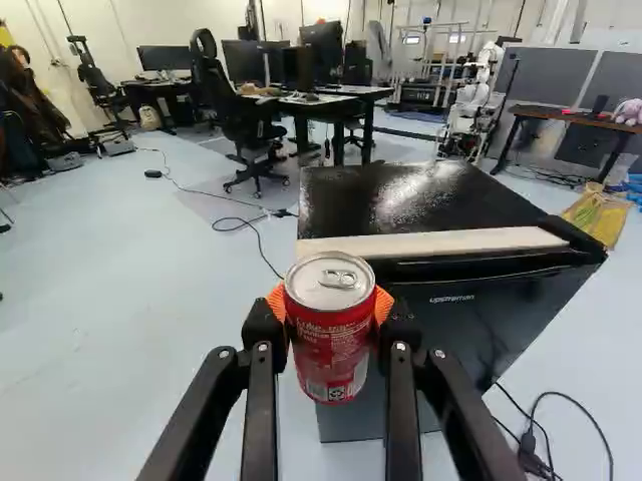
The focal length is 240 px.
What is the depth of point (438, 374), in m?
0.11
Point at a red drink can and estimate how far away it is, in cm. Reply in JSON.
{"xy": [331, 342], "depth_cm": 13.9}
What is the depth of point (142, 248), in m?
1.66
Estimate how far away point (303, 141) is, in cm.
329.1
